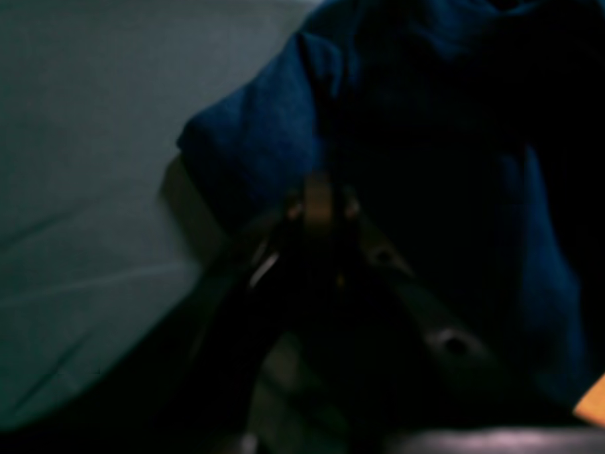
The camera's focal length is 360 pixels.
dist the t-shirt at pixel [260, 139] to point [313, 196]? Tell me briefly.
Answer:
Approximately 44 mm.
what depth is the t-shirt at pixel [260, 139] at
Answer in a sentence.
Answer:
It's roughly 135 mm from the lens.
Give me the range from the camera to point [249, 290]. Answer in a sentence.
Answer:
It's roughly 80 mm from the lens.
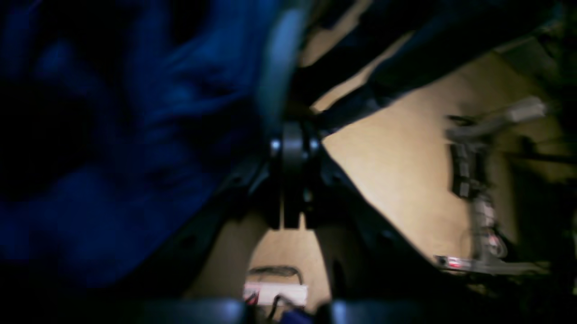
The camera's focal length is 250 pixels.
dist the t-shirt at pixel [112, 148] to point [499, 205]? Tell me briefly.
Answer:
Approximately 1981 mm.
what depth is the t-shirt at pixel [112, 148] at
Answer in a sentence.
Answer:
It's roughly 121 mm from the lens.
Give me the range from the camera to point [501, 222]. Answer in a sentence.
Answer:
It's roughly 1479 mm from the lens.
